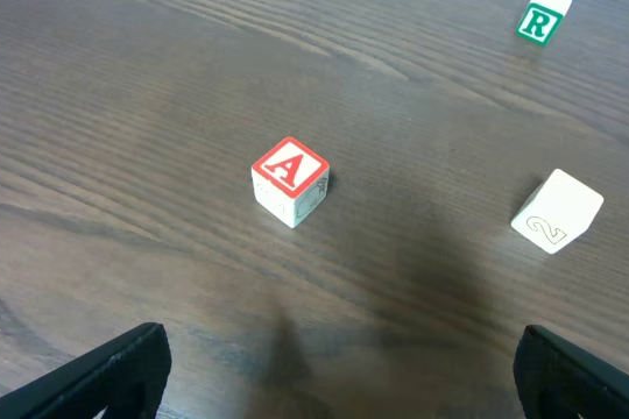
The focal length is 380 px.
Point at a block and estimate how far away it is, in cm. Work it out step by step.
Pixel: (560, 208)
Edges: (536, 243), (579, 182)
Size in the image = √((579 − 536)² + (243 − 182)²) = 75 px
Real size ≈ 4.1 cm
Distance from the camera = focal length × real size ÷ size in the image = 380 × 4.1 ÷ 75 = 20.8 cm
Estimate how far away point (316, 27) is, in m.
0.308
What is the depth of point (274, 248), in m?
0.205
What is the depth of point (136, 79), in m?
0.258
